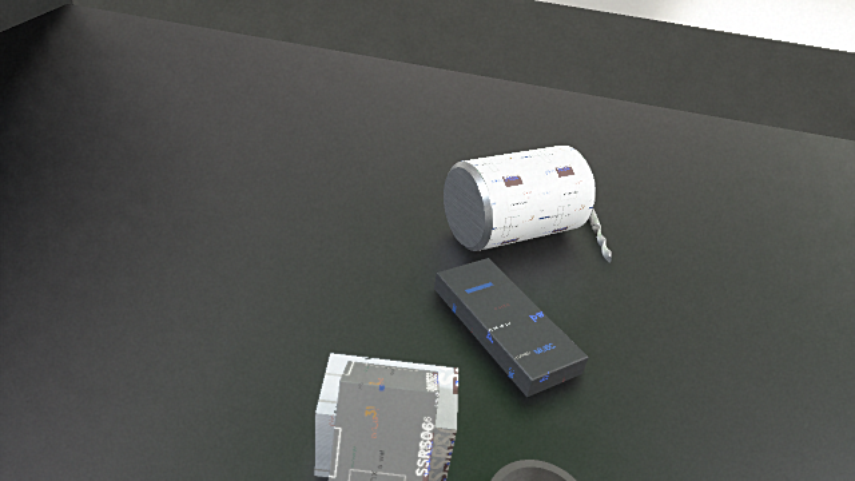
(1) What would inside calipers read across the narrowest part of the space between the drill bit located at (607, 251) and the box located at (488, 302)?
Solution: 10.6 cm
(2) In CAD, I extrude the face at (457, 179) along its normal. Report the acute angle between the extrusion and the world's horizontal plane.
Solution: 0°
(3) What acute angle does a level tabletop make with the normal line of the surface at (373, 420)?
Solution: 30°
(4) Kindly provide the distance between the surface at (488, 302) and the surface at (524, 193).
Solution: 9.9 cm
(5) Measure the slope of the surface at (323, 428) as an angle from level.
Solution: 90°
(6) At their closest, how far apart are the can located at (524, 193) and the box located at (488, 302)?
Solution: 1.1 cm
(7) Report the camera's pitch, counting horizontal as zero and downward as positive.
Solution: 36°
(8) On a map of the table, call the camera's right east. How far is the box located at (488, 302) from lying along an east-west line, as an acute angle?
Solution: 59°
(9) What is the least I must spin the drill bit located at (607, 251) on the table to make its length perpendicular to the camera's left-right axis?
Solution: 5°
